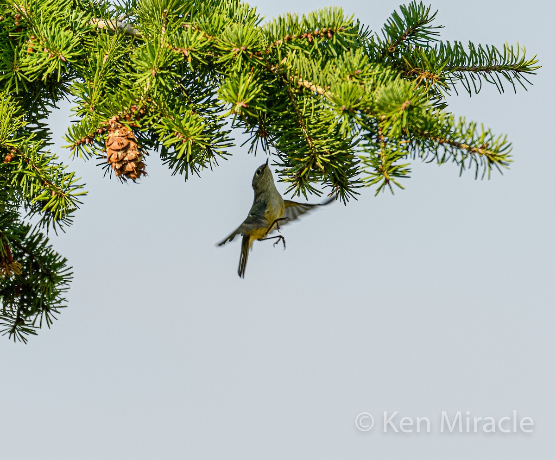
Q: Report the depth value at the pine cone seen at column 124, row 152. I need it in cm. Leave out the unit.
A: 64
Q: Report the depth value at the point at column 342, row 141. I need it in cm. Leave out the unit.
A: 65
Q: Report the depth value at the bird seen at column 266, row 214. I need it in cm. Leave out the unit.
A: 79
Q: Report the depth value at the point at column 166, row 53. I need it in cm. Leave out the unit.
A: 64
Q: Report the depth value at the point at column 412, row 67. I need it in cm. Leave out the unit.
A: 70
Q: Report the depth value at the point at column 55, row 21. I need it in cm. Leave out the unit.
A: 69
